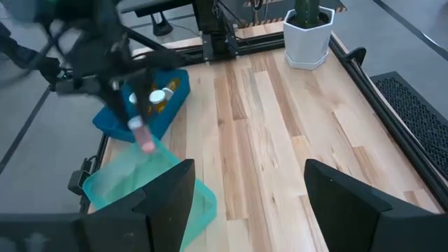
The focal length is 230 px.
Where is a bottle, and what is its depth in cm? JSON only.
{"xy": [138, 128], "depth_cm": 36.5}
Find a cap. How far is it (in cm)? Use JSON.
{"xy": [157, 96], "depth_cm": 63.7}
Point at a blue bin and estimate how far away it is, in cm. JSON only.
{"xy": [106, 122], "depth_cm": 65.2}
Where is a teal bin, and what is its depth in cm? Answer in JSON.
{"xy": [136, 167], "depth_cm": 57.7}
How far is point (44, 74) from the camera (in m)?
0.786
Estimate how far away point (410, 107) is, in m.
0.897
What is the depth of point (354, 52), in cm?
68.2
